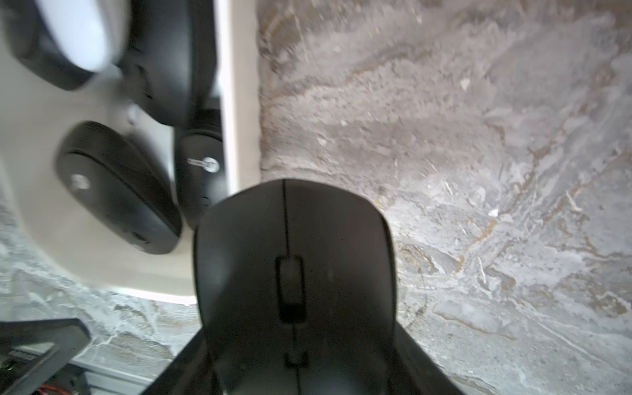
The white mouse at (x=89, y=25) doesn't move. Which direction in the frame, up or down, does the black mouse at (x=106, y=174) have to travel to reach it? Answer: up
Given a maximum jaw aperture of 100 mm, is the black mouse at (x=106, y=174) too wide to be grasped between the jaws? (Y/N) Answer: N.
To reach the white mouse at (x=89, y=25), which is stationary, would the black mouse at (x=106, y=174) move closer to the camera or farther from the camera? Answer: closer
